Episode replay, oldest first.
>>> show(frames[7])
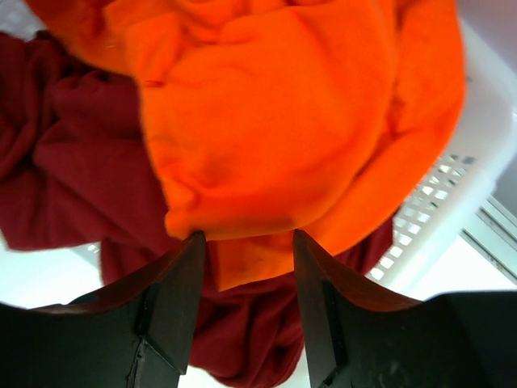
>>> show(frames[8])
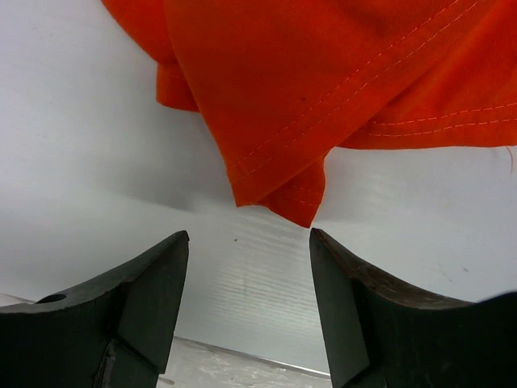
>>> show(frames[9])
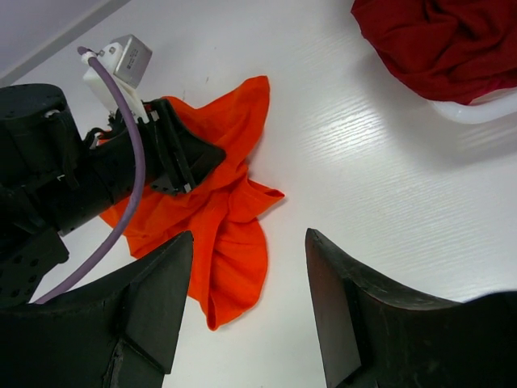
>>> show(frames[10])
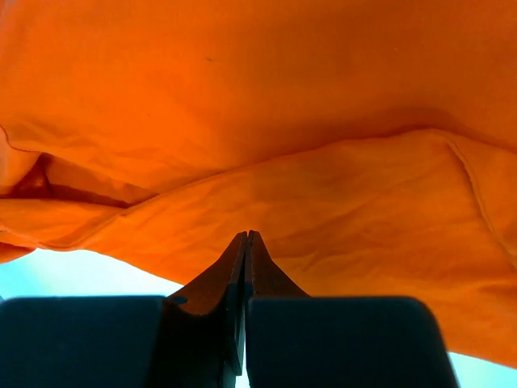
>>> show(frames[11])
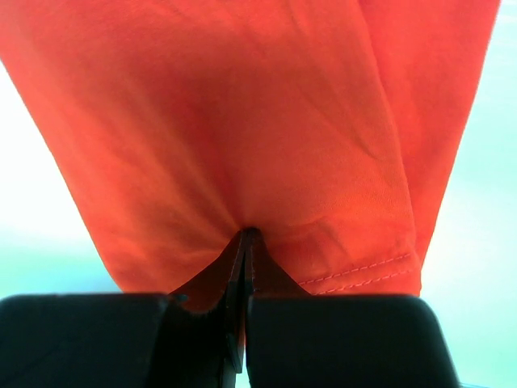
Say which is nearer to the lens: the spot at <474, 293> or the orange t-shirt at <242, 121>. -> The orange t-shirt at <242, 121>
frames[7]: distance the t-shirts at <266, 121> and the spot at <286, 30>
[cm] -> Roughly 4.0 centimeters
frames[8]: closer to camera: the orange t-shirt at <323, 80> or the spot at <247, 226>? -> The orange t-shirt at <323, 80>
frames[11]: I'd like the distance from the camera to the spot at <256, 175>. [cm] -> Roughly 13.2 centimeters
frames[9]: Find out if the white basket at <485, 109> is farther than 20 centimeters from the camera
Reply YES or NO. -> YES
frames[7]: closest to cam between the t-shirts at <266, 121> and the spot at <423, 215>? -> The t-shirts at <266, 121>
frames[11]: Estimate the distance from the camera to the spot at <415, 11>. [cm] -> Roughly 10.1 centimeters
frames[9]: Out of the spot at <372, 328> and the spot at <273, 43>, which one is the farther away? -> The spot at <273, 43>
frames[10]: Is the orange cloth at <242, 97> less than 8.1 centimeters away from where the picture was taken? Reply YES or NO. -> NO
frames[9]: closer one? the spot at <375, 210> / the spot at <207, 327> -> The spot at <375, 210>
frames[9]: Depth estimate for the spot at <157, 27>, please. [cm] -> Roughly 47.9 centimeters
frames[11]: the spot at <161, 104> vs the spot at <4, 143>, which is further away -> The spot at <4, 143>
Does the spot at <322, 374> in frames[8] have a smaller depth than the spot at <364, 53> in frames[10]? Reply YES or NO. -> NO
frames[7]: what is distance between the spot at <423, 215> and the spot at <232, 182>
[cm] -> Roughly 14.9 centimeters
